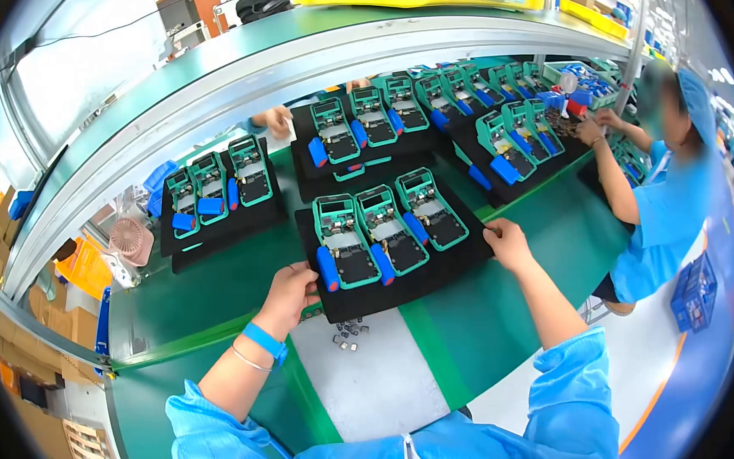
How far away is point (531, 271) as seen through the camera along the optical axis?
1.144ft

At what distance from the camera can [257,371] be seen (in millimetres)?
280

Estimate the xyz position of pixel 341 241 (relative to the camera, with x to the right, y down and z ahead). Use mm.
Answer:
(-46, 21, 460)

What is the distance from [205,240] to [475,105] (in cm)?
81.3

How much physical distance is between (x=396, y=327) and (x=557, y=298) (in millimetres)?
275

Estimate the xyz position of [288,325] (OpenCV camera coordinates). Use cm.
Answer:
(-10.7, 13.4, 33.0)

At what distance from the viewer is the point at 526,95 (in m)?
0.715

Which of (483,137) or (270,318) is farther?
(483,137)

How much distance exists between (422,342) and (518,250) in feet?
0.724

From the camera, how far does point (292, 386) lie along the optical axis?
14.87 inches

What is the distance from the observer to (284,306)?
33.2 centimetres

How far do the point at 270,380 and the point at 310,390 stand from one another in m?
0.080

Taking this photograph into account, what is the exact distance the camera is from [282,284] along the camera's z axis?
0.346 m

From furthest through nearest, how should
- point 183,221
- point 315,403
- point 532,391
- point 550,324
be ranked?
point 183,221
point 315,403
point 550,324
point 532,391

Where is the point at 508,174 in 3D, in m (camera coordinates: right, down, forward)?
(0.311, -0.117, 0.498)

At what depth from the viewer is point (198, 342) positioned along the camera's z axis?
0.398m

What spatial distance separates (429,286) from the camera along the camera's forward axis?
43.6 cm

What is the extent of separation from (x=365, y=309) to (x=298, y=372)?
0.172 metres

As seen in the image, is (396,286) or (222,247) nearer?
(396,286)

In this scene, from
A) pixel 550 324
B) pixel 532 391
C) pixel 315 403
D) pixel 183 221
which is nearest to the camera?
pixel 532 391

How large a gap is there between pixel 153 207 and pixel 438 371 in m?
0.845

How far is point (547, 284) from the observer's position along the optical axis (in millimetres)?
327

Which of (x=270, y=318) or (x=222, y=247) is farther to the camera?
(x=222, y=247)
